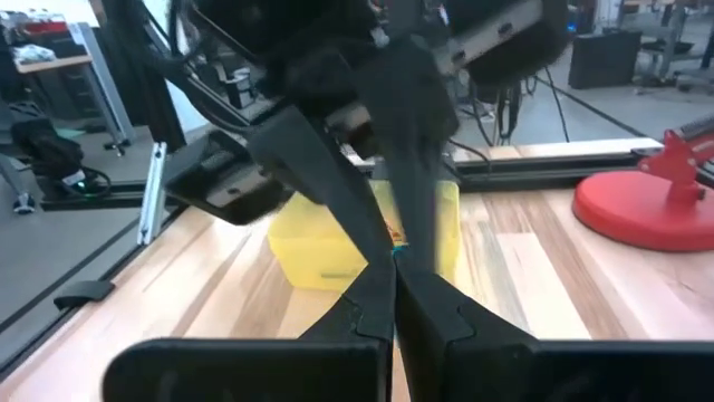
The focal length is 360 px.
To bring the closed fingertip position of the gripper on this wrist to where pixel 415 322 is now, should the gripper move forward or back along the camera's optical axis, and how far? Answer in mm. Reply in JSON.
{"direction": "back", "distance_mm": 30}

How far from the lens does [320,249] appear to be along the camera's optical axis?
1.120 ft

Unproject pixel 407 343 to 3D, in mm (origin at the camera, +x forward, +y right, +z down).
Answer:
(86, 12, 33)

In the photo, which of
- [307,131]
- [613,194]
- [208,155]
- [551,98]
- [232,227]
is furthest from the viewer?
[551,98]

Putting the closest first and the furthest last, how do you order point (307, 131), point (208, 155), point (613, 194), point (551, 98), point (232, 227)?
point (307, 131) < point (208, 155) < point (613, 194) < point (232, 227) < point (551, 98)

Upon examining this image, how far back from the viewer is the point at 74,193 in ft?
1.992

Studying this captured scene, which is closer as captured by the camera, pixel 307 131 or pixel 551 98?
pixel 307 131

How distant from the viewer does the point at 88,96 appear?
354.9 cm

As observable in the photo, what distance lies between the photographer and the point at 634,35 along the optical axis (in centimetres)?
388.2

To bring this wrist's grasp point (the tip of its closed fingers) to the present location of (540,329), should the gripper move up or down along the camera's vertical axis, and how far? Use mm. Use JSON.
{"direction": "down", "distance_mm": 86}

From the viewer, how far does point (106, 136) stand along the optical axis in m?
3.867

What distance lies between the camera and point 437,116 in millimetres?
151

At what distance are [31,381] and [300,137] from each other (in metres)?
0.353

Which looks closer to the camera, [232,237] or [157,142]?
[232,237]

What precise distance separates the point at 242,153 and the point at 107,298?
1.103ft

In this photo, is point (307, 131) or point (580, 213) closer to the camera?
point (307, 131)

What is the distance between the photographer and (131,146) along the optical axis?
3.615 metres

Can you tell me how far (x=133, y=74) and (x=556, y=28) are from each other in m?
0.524

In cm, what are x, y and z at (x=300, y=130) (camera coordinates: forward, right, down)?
(14.1, -2.3, -2.8)

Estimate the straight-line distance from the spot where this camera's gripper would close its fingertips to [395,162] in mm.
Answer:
38

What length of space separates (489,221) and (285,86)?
14.15 inches

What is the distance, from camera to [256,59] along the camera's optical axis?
152 mm

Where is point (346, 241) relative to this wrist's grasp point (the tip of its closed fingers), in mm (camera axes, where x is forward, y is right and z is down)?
(223, -22, 17)

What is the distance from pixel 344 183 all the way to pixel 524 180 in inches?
17.38

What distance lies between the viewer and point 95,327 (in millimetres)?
356

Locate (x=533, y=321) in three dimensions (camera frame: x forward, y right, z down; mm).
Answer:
(308, 149, 100)

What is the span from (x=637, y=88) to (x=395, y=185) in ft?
16.717
